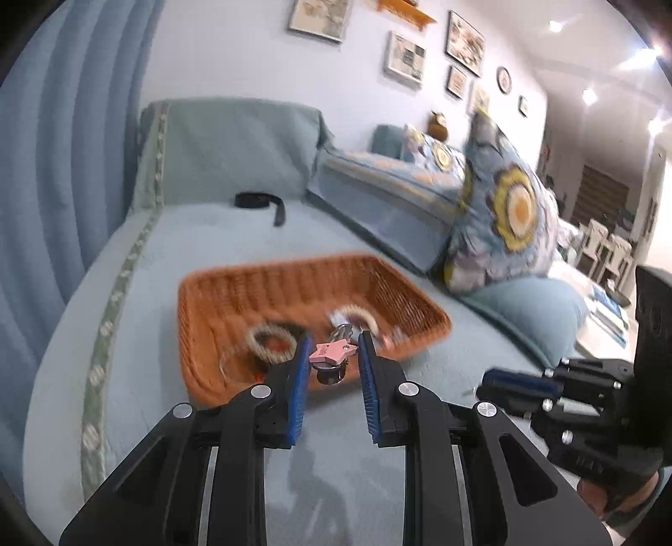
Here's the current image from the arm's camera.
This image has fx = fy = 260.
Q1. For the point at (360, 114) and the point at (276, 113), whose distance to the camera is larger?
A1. point at (360, 114)

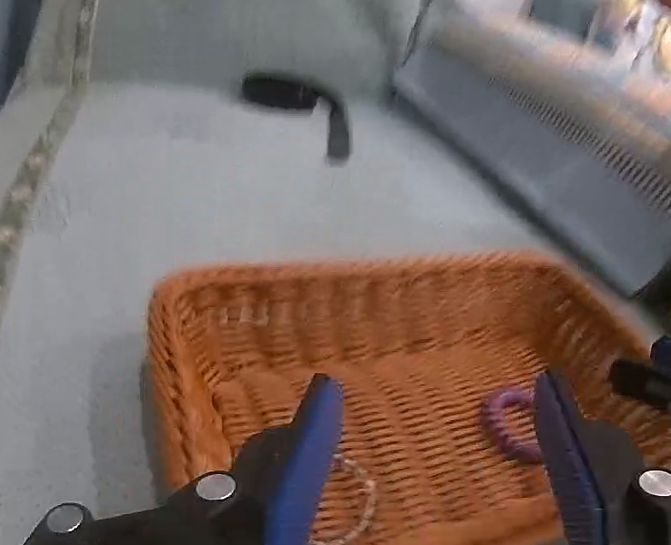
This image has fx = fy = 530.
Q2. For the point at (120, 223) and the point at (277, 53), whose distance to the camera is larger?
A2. point at (277, 53)

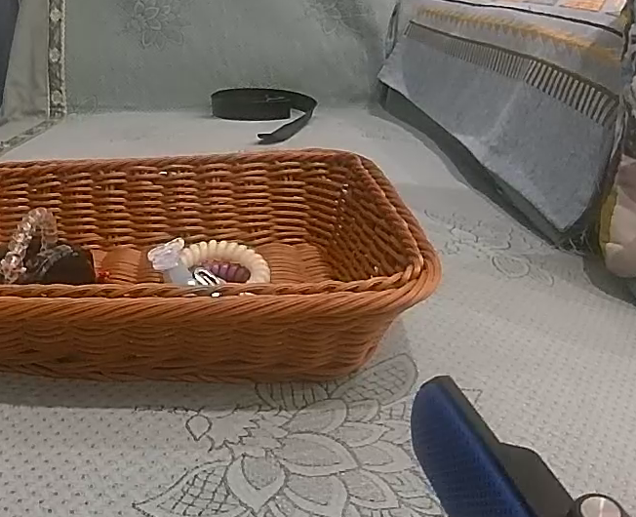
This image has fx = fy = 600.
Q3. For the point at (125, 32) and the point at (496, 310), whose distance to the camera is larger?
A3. point at (125, 32)

